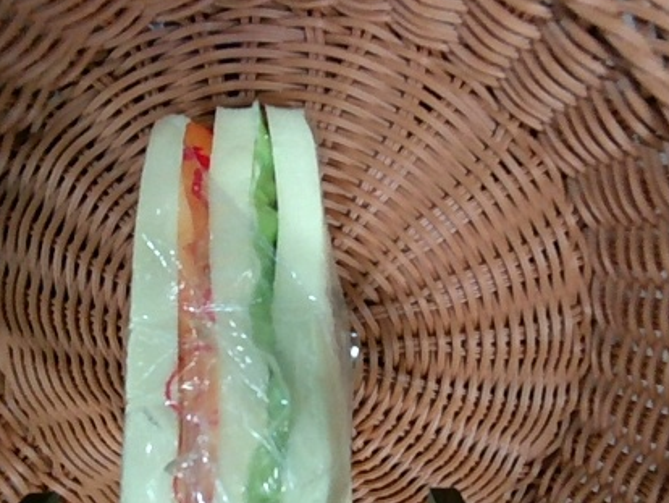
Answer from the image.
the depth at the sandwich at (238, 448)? 5.2 in
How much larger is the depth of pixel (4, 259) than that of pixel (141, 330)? 2.7 in
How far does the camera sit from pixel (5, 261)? 8.5 in
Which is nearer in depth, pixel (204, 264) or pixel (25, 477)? pixel (204, 264)
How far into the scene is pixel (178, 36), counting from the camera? 7.6 in
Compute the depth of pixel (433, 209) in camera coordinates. 8.0 in
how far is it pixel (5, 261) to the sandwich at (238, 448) 5.2 in
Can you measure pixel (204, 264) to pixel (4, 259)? 4.1 in
